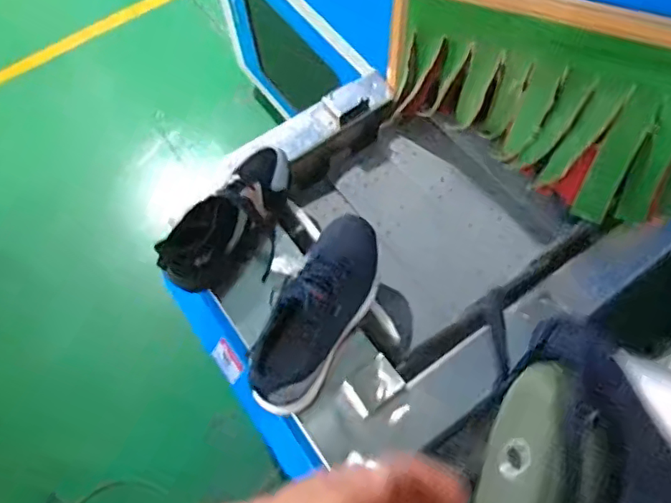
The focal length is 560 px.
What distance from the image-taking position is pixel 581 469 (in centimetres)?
25.3

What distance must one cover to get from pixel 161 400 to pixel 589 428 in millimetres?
1829

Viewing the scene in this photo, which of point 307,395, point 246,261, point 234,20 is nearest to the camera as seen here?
point 307,395

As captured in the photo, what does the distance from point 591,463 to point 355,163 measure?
2.943 ft

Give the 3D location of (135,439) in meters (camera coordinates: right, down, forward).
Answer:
(-0.649, 0.612, 1.818)

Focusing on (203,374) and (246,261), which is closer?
(246,261)

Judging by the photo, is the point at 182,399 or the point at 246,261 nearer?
the point at 246,261

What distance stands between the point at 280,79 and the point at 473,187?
99.2 cm

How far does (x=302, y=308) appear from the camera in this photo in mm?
769

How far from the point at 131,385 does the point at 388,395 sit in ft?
4.404

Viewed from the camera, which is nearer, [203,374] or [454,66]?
[454,66]

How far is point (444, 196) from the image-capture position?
1058 millimetres

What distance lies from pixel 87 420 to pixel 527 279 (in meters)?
1.537

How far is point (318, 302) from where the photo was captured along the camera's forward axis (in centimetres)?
77.6

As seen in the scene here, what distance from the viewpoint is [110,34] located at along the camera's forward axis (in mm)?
2338

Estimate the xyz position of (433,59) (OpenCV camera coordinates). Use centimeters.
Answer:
(17.4, -34.1, 99.3)

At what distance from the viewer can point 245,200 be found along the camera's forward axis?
910 mm

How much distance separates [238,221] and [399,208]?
0.322 meters

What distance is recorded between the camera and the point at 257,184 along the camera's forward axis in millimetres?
960

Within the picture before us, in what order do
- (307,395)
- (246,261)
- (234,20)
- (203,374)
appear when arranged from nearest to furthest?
1. (307,395)
2. (246,261)
3. (234,20)
4. (203,374)

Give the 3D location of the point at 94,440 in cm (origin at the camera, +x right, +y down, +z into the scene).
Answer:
(-77.0, 60.4, 178.9)

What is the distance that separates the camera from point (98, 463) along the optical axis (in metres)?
1.761

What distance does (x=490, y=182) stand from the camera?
1036mm
